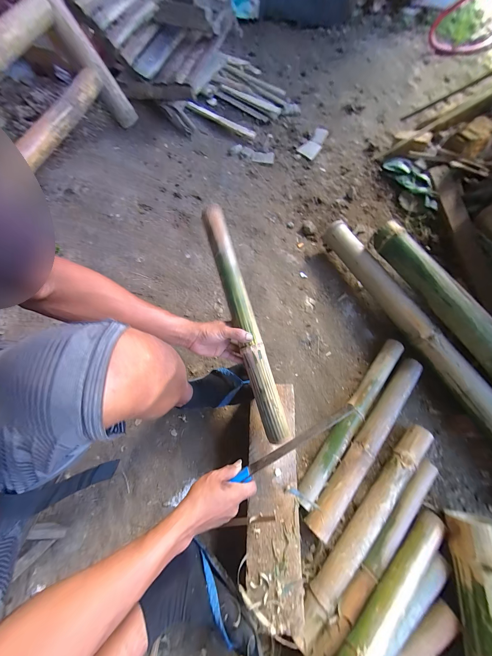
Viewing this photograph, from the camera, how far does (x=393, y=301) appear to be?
673 mm

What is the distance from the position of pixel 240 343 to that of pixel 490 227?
1.021m

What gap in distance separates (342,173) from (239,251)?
0.673m

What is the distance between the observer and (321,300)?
30.39 inches

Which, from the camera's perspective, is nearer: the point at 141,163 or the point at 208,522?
the point at 208,522

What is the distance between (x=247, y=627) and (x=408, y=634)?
1.013 feet

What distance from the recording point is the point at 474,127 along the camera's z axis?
962 mm

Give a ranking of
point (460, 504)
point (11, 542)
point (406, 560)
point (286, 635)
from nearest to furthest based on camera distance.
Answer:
point (11, 542)
point (286, 635)
point (406, 560)
point (460, 504)

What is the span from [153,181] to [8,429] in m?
0.999

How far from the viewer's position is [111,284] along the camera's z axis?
0.359m

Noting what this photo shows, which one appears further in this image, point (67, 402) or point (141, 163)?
point (141, 163)

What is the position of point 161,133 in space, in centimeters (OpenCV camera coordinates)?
(-37.9, -87.0, 101.9)

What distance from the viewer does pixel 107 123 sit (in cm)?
95.7

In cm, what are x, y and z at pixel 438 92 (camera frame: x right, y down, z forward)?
(120.0, -147.3, 142.1)

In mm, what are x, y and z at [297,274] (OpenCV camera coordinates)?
(177, -185, 790)

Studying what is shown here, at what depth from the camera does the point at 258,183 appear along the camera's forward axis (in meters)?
0.983

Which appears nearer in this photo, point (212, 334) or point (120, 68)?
point (212, 334)

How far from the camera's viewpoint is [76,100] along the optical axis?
2.402ft

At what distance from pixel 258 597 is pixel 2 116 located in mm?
1741

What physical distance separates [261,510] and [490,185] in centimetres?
127.0

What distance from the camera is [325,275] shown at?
81.5 cm

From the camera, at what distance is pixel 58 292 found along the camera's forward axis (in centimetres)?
31.3

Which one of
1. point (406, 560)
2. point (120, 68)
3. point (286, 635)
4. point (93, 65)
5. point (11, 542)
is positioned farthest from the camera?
point (120, 68)
